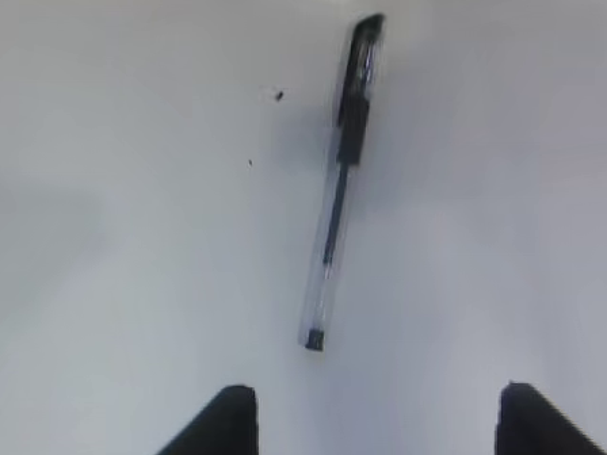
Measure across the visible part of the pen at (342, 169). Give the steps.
True span ≈ 15.1 cm
Edge pixels: (310, 348), (370, 16)
Span in the image = √((370 - 310)² + (348 - 16)²) = 337 px
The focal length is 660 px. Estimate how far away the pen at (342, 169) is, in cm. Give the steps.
Distance from the camera = focal length × true span / span in the image = 660 × 15.1 / 337 = 29.6 cm
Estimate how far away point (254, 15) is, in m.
0.295
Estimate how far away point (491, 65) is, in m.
0.318
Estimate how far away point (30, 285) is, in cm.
27.3
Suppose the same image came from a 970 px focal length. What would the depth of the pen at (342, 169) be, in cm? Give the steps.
Distance from the camera = focal length × true span / span in the image = 970 × 15.1 / 337 = 43.5 cm
